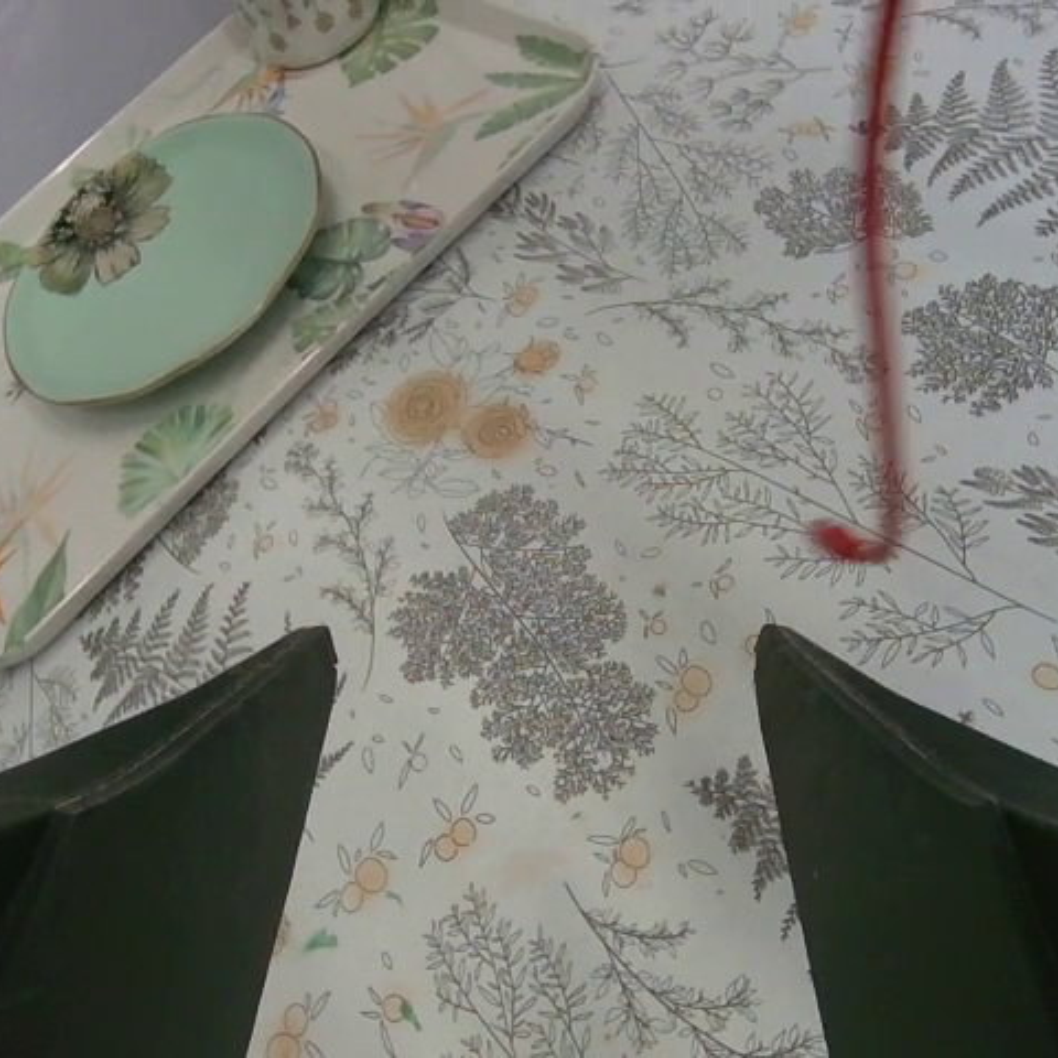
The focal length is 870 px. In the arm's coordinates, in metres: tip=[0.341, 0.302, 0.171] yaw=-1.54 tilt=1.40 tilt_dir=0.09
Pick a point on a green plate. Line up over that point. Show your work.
Green plate: pixel (179, 241)
Going straight down, the gripper lands at: (693, 825)
Offset right in the picture ≈ -0.256 m
Offset up in the picture ≈ 0.323 m
Picture right, in the arm's axes = (cos(yaw), sin(yaw)) = (cos(-1.54), sin(-1.54)) = (0.031, -1.000)
Picture up, in the arm's axes = (-sin(yaw), cos(yaw)) = (1.000, 0.031)
Move = offset right × picture right + offset up × picture up = -0.256 × (0.031, -1.000) + 0.323 × (1.000, 0.031) = (0.315, 0.266) m
Goal = tip + move = (0.341, 0.302) + (0.315, 0.266) = (0.656, 0.568) m
Distance to move = √(0.315² + 0.266²) = 0.412 m
Lined up to begin with (within 0.02 m)? 0.412 ≥ 0.02, so no
